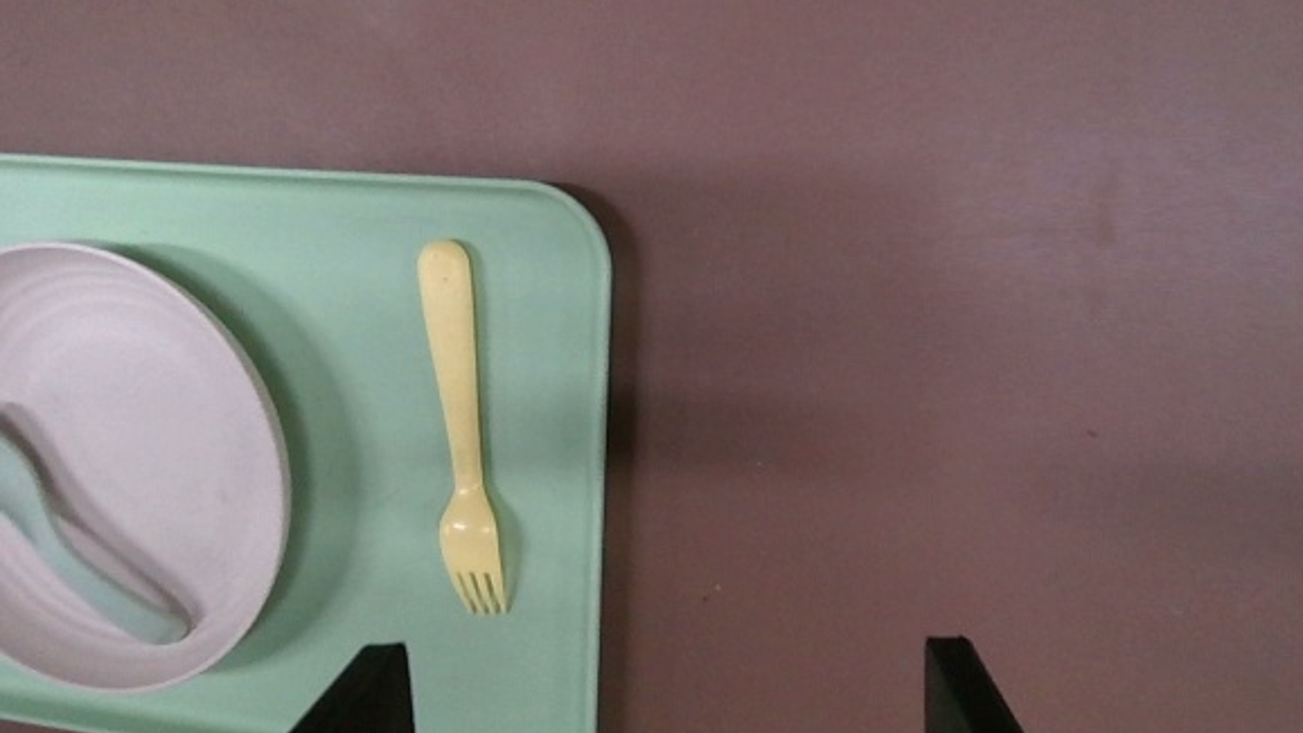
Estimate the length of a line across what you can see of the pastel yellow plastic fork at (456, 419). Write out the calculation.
Real size ~ 15.6 cm
Edge pixels: (438, 241), (477, 612)
Size in pixels = sqrt((477 - 438)**2 + (612 - 241)**2) = 373 px
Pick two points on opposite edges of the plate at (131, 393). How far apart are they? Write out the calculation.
Real size ~ 18.5 cm
Edge pixels: (144, 267), (144, 689)
Size in pixels = 689 - 267 = 422 px
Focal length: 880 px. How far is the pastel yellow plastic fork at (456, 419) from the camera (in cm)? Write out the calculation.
Depth = focal length * real size / size in pixels = 880 * 15.6 / 373 = 36.8 cm
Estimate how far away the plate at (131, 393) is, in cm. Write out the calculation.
Depth = focal length * real size / size in pixels = 880 * 18.5 / 422 = 38.6 cm
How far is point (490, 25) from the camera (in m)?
0.336
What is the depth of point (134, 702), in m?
0.409
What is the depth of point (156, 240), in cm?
37.3
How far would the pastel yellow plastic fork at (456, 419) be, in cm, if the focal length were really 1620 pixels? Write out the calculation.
Depth = focal length * real size / size in pixels = 1620 * 15.6 / 373 = 67.8 cm
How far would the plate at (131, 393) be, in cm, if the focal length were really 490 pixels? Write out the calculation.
Depth = focal length * real size / size in pixels = 490 * 18.5 / 422 = 21.5 cm
